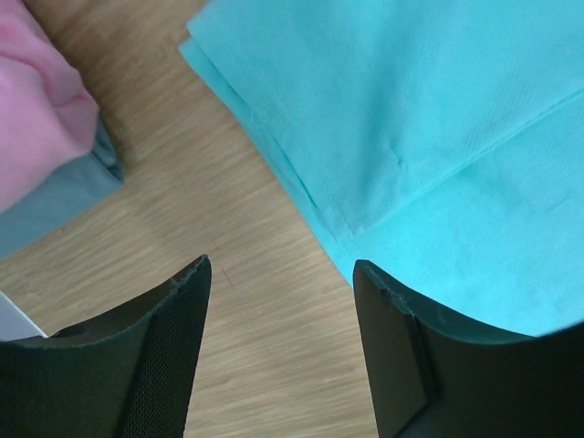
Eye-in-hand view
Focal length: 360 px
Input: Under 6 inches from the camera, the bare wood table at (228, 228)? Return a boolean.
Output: False
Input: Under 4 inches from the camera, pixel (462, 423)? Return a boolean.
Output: True
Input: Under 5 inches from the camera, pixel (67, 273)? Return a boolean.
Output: False
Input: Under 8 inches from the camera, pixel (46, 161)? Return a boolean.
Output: True
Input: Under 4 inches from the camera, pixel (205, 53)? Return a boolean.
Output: False
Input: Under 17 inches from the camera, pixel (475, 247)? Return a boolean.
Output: True
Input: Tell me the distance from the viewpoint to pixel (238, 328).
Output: 10.0 inches.
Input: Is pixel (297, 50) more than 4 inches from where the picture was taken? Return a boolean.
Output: True
